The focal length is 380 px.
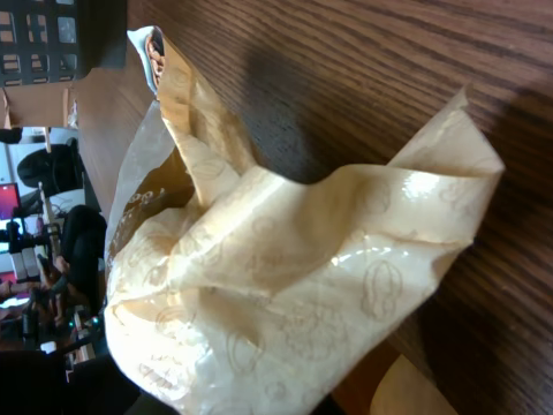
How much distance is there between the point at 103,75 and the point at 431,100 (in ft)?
1.551

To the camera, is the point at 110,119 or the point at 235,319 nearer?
the point at 235,319

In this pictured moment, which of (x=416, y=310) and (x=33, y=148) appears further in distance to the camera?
(x=33, y=148)

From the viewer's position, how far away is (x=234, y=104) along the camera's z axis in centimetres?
19.5

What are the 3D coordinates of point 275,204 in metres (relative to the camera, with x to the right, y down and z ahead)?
(0.000, -0.001, 0.065)

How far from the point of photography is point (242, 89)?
187 millimetres

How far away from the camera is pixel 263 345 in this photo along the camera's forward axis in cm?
6.7

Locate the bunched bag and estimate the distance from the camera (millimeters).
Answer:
[275,287], 69 millimeters

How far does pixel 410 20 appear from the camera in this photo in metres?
0.109

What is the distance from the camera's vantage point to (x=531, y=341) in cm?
9.5

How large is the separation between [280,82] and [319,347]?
4.86 inches

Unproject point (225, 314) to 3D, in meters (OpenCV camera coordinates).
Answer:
(-0.009, 0.019, 0.067)

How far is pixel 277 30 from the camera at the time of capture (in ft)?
0.522

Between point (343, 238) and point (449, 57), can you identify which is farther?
point (449, 57)

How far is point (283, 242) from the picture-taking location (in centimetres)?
6.7

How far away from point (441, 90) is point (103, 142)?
0.519 metres

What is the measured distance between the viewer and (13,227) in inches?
94.55
